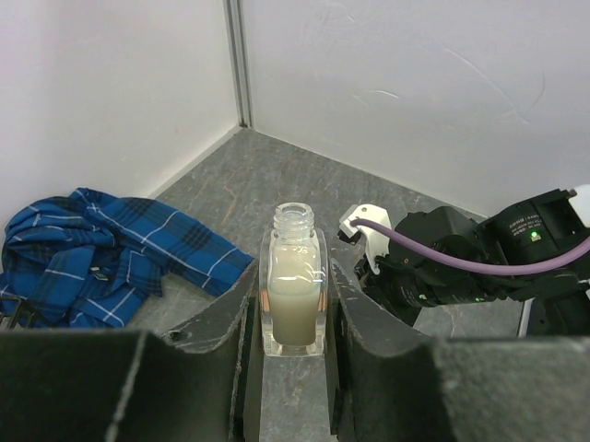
> Splitting the photo down the middle, which half would be wrong to throw away if the part of the plaid cloth at (88, 253) is needed, right or left?
left
> Which vertical rule-of-thirds line is the plaid cloth at (88, 253) farther from: right or left?
right
